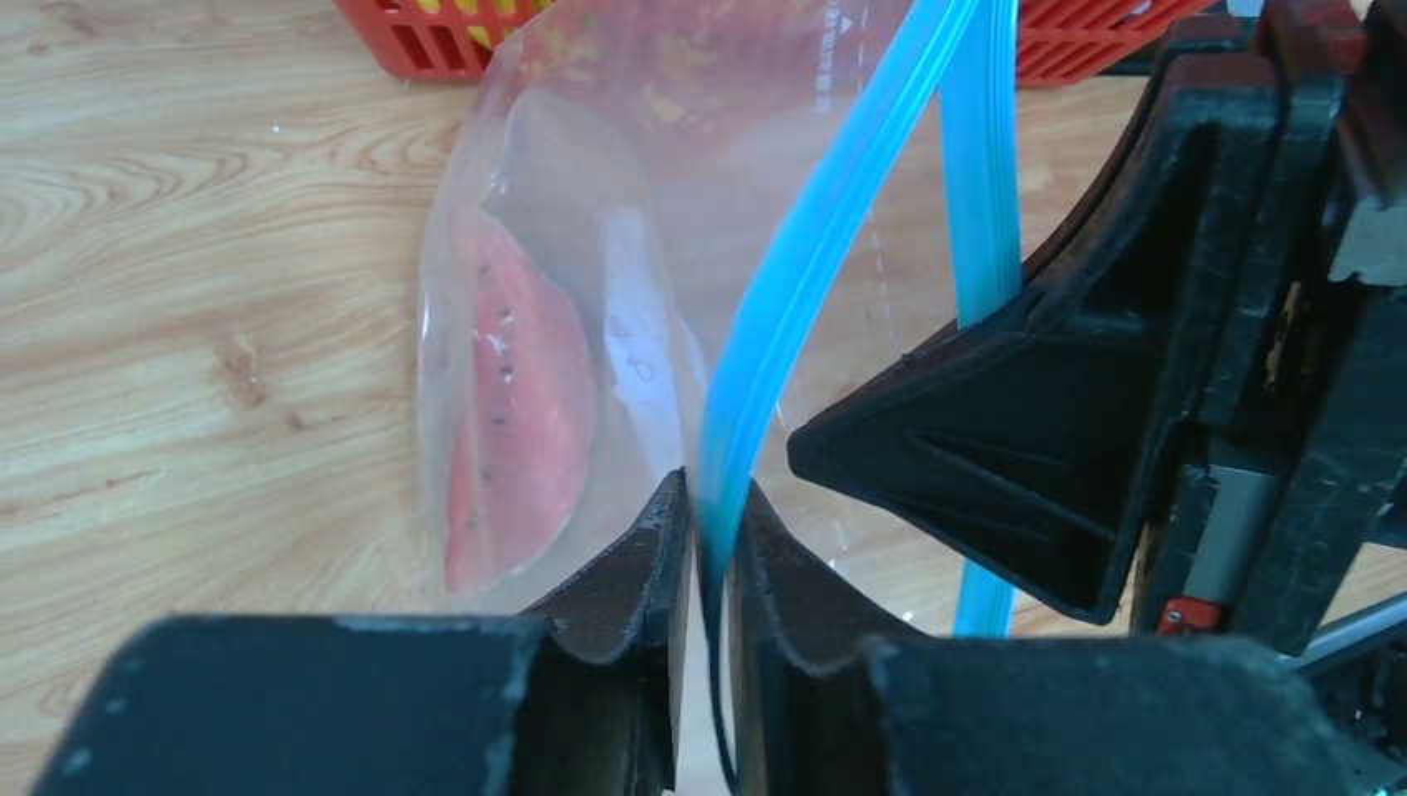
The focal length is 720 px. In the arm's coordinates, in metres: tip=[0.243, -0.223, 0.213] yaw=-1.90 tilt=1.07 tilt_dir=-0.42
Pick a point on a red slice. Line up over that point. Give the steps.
Red slice: at (525, 430)
Going straight down, the gripper lands at: (710, 488)
Offset right in the picture ≈ -0.054 m
Offset up in the picture ≈ 0.035 m
Picture right, in the arm's axes = (cos(yaw), sin(yaw)) = (cos(-1.90), sin(-1.90)) = (-0.323, -0.946)
Picture up, in the arm's axes = (-sin(yaw), cos(yaw)) = (0.946, -0.323)
Move = offset right * picture right + offset up * picture up = -0.054 * (-0.323, -0.946) + 0.035 * (0.946, -0.323) = (0.051, 0.040) m
Target = tip + move = (0.243, -0.223) + (0.051, 0.040) = (0.294, -0.183) m
Distance to move = sqrt(0.051^2 + 0.040^2) = 0.065 m
Lined up to begin with (within 0.02 m)? 0.065 >= 0.02, so no
